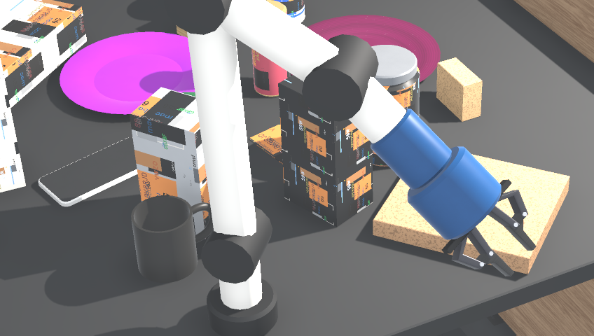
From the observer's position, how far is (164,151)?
1.603m

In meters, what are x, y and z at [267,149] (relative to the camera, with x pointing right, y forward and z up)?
(-0.041, 1.805, 0.025)

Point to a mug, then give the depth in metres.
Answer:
(167, 246), 1.557 metres

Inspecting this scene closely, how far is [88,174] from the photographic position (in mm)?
1761

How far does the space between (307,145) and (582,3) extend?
0.552m

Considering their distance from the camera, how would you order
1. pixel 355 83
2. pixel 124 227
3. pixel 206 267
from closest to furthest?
pixel 355 83, pixel 206 267, pixel 124 227

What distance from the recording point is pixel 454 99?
6.048 feet

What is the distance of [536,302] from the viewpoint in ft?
7.667

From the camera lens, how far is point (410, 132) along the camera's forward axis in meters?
1.311

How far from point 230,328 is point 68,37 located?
70.1 cm

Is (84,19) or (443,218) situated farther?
(84,19)

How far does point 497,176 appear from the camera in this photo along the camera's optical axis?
5.554 feet

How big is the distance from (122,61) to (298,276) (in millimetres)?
572

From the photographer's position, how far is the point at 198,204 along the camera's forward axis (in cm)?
159.9

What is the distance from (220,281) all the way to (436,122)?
492 mm

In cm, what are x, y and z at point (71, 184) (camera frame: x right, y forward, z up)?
(-29.7, 174.5, -2.2)

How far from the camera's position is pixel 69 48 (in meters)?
2.022

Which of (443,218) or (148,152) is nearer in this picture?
(443,218)

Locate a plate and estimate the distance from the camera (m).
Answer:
(127, 71), 1.978 m
